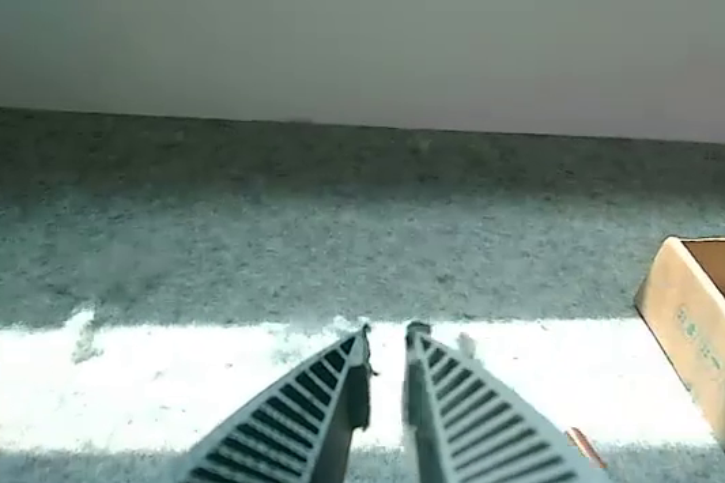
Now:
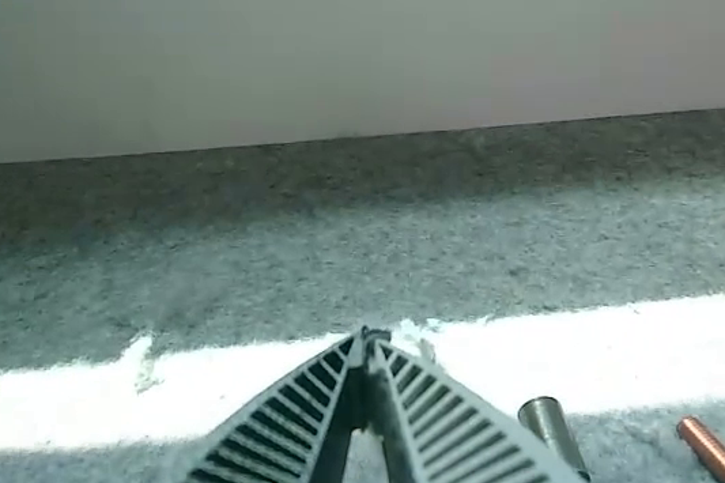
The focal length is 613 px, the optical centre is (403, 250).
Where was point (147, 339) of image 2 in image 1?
[89, 311]
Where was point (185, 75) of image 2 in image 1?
[143, 42]
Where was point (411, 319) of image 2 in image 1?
[343, 315]
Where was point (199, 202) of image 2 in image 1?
[146, 173]
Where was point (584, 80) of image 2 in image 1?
[528, 99]
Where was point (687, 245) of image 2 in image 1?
[596, 270]
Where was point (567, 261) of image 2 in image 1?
[490, 274]
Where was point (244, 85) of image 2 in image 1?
[202, 59]
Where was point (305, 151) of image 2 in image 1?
[256, 132]
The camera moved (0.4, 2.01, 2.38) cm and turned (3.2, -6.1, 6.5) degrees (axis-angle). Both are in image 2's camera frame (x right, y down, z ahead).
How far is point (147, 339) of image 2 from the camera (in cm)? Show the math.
Same point in image 1: (89, 311)
Lens distortion: small
Corrected for the turn = (89, 311) rotated by (-3.2, 6.1, -6.5) degrees = (175, 372)
Parallax in y = 372 - 339 = 33 px
Pixels from centre = 372 - 250 = 122 px
Depth = (focal length * move down - pixels from centre * move ahead) / parallax = (613 * 2.01 - 122 * 2.38) / 33 = (1232.13 - 290.36) / 33 = 941.77 / 33 = 28.5 cm
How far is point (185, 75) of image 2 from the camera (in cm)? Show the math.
Same point in image 1: (143, 42)
Lens distortion: small
Corrected for the turn = (143, 42) rotated by (-3.2, 6.1, -6.5) degrees = (202, 112)
Parallax in y = 112 - 75 = 37 px
Pixels from centre = 112 - 250 = -138 px
Depth = (focal length * move down - pixels from centre * move ahead) / parallax = (613 * 2.01 - (-138) * 2.38) / 37 = (1232.13 - (-328.44)) / 37 = 1560.57 / 37 = 42.2 cm
